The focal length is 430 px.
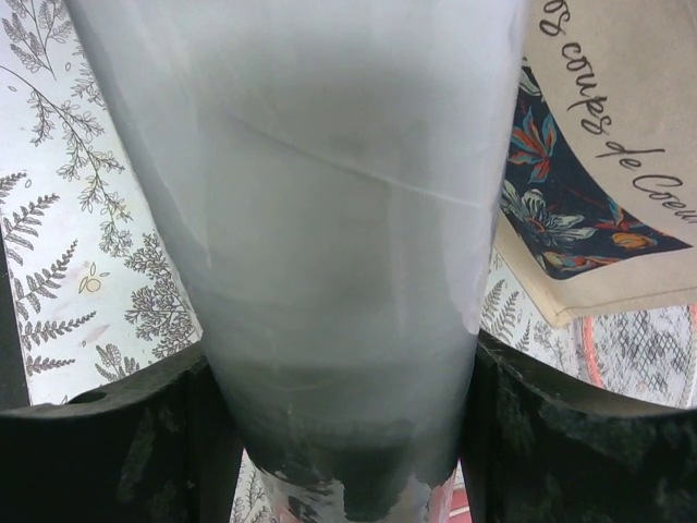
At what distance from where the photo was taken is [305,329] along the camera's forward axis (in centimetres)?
6.9

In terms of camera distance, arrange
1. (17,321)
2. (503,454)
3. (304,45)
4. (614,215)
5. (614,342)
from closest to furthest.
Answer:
(304,45), (503,454), (17,321), (614,215), (614,342)

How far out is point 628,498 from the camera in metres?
0.052

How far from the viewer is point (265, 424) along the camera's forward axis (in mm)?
87

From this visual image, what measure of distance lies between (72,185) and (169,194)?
0.781ft

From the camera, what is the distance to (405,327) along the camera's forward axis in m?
0.072

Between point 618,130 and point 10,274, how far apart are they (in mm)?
331

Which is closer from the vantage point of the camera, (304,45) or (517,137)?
(304,45)

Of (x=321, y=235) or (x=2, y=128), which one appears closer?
(x=321, y=235)

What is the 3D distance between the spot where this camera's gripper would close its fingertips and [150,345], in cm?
16.1

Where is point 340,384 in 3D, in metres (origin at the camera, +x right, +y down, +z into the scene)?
(-0.002, 0.021, 0.075)

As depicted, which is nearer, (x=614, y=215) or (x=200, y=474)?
(x=200, y=474)

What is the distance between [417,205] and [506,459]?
5.7 cm

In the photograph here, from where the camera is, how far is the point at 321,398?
0.077 meters

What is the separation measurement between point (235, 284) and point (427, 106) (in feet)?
0.127

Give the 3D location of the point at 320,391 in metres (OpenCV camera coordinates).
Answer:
(-0.006, 0.022, 0.076)

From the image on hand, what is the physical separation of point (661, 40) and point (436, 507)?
0.673 feet

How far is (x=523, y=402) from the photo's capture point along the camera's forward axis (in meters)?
0.077

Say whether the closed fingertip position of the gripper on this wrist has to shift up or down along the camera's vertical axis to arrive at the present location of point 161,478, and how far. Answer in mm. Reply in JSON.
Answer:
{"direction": "down", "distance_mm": 18}

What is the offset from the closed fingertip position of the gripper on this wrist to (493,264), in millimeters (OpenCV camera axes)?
(131, -21, 241)

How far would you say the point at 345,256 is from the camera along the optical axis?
0.063 m

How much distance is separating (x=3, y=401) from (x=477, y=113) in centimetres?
27.0

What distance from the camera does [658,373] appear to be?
0.471 meters

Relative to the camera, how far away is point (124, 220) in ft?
0.852

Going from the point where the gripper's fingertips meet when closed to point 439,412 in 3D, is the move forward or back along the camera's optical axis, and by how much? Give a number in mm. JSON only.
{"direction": "back", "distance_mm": 59}

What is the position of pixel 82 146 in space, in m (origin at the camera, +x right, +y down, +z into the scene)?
(-0.165, -0.073, 0.257)

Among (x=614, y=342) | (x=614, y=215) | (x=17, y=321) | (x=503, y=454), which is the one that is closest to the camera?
(x=503, y=454)
